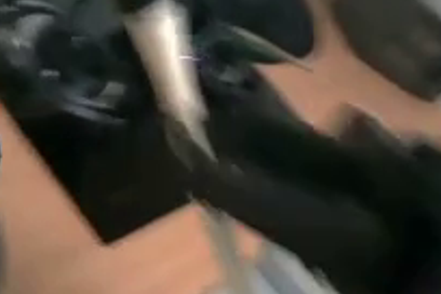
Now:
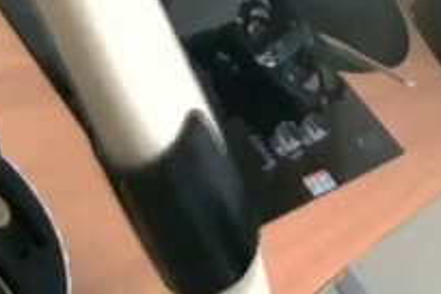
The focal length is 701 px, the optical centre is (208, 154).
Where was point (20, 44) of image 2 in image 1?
out of view
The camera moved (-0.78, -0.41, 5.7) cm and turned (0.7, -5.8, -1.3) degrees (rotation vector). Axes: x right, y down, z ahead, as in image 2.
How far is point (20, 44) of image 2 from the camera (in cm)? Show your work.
In image 1: out of view, so can't triangulate
Estimated depth ≈ 74.5 cm
